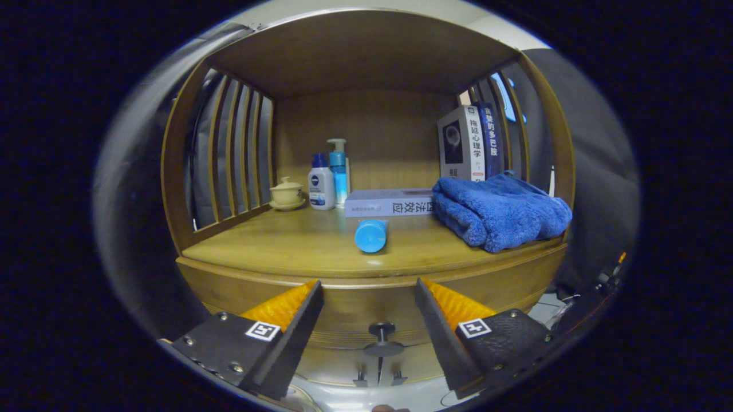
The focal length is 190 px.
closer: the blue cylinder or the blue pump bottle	The blue cylinder.
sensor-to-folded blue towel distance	6 in.
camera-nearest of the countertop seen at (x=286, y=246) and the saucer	The countertop.
